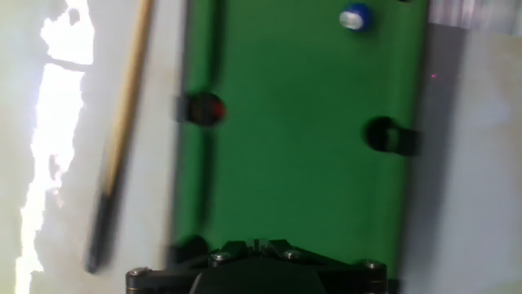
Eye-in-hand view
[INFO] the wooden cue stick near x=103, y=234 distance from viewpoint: 43.2 cm
